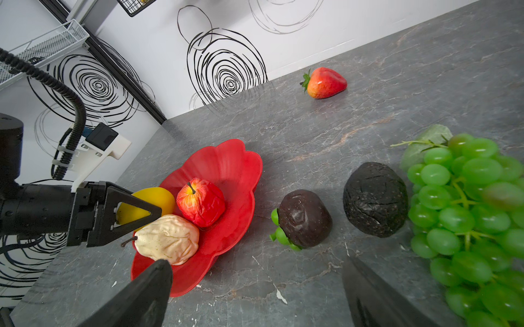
### Would the yellow lemon have to move rightward in the picture to reach its centre?
yes

### To move the yellow lemon to the centre of the picture, should it be slid right or left?
right

